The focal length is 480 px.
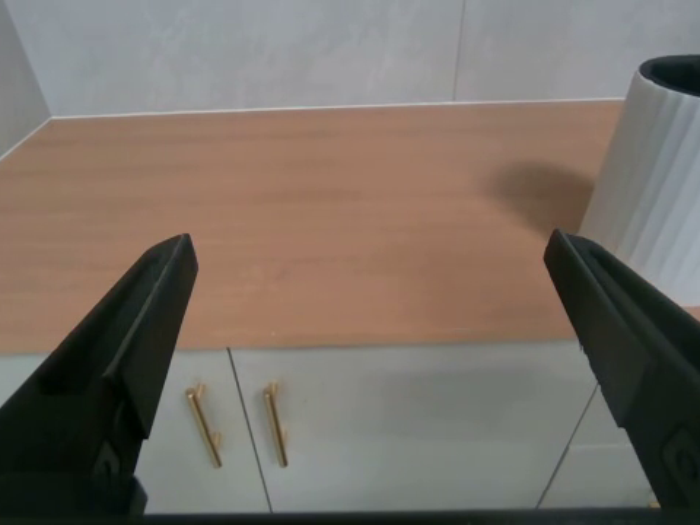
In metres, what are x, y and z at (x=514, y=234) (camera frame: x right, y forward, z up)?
(0.197, 0.575, 0.034)

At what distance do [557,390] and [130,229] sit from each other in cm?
55.3

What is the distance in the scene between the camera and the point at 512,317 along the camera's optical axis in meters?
0.46

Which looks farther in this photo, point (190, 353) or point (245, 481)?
point (245, 481)

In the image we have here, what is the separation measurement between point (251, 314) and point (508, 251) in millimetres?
298

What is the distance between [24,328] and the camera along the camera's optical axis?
1.486 ft

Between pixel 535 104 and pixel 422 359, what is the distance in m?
0.68

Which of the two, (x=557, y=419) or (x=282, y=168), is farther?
(x=282, y=168)

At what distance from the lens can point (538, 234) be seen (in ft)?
1.87

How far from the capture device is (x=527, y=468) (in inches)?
26.26

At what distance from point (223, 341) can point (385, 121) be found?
0.58 m

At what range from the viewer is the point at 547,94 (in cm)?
95.0

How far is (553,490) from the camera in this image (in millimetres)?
728

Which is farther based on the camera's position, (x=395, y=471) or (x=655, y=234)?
(x=395, y=471)

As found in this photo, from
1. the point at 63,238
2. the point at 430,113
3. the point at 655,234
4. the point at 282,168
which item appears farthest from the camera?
the point at 430,113

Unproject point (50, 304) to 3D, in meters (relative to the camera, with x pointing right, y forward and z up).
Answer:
(-0.315, 0.480, -0.044)

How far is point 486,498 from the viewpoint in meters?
0.72

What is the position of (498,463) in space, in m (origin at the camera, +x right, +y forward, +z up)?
(0.204, 0.651, -0.278)

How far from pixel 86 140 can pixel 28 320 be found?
1.576 feet

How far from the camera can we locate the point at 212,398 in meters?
0.52

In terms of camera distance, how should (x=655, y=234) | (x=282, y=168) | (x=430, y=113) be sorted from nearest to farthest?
(x=655, y=234)
(x=282, y=168)
(x=430, y=113)

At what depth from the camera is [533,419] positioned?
22.76 inches

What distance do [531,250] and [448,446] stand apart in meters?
0.28
